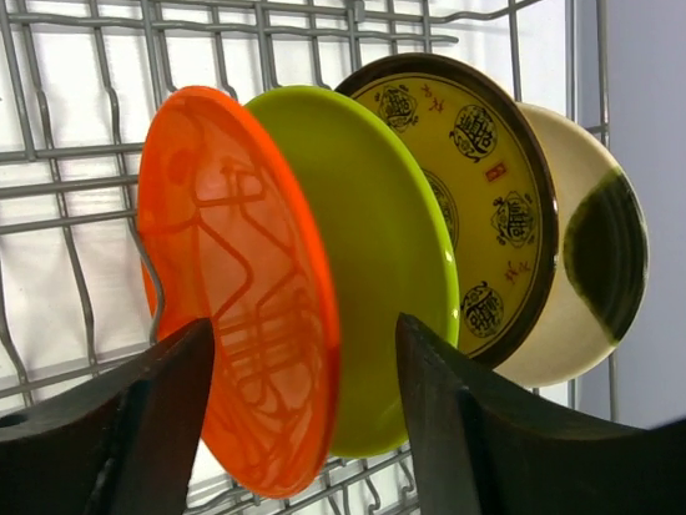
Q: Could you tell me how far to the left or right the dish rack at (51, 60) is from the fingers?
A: Left by 11.2 cm
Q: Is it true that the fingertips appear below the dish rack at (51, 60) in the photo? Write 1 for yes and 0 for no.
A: 1
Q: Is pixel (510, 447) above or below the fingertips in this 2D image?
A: Below
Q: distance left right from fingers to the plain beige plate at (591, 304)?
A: Right by 13.3 cm
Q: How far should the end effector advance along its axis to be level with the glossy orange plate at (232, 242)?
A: 3.1 cm
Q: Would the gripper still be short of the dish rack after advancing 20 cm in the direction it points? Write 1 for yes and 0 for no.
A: 0
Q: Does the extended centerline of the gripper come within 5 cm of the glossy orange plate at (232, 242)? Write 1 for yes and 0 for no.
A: 1
